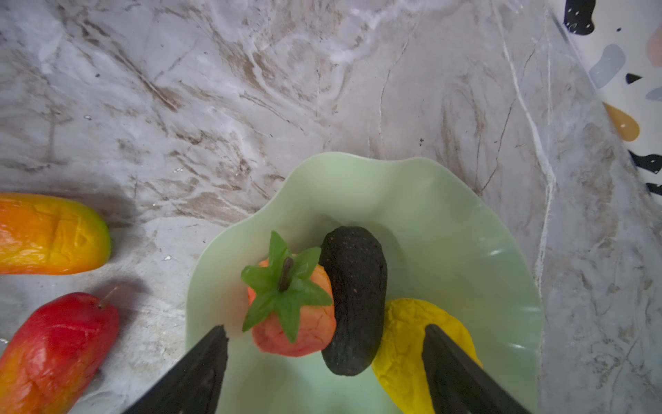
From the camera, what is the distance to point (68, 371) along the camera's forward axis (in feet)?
0.414

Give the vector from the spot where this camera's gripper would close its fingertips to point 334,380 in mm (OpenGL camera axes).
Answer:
(8, -79, -88)

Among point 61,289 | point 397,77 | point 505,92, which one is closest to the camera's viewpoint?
point 61,289

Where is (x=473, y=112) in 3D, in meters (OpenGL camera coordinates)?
(0.144, 0.084, -0.227)

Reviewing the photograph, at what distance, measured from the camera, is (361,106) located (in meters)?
0.201

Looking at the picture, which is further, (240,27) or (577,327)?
(577,327)

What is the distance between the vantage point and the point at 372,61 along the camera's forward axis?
0.205 meters

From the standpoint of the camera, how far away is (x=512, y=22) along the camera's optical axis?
242 millimetres

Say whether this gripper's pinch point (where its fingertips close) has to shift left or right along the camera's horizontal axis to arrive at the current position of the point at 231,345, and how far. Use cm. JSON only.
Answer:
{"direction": "left", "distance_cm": 5.0}

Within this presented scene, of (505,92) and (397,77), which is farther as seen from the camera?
(505,92)

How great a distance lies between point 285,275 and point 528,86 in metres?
0.305

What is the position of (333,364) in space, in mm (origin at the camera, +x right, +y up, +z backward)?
(5, -93, -145)

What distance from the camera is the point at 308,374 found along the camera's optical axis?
0.579ft

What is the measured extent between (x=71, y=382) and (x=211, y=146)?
151 mm

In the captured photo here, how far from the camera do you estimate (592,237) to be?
25.6 cm

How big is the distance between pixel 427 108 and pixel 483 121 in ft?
0.209

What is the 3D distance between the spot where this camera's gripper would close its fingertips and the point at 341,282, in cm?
4.9

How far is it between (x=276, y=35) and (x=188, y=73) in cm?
7.4

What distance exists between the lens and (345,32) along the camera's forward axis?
20.0 cm

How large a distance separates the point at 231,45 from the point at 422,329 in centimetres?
23.1

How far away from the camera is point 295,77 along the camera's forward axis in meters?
0.189

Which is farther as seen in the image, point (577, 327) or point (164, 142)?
point (577, 327)

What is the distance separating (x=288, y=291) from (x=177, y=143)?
132 mm

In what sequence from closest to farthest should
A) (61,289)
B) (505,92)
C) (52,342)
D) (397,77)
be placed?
(52,342)
(61,289)
(397,77)
(505,92)

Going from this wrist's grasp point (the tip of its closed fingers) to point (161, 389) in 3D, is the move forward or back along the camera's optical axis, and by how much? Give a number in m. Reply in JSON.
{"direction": "back", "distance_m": 0.031}

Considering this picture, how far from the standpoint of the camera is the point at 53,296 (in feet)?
0.492

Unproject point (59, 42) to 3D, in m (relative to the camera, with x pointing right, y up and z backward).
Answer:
(-0.177, 0.101, -0.154)
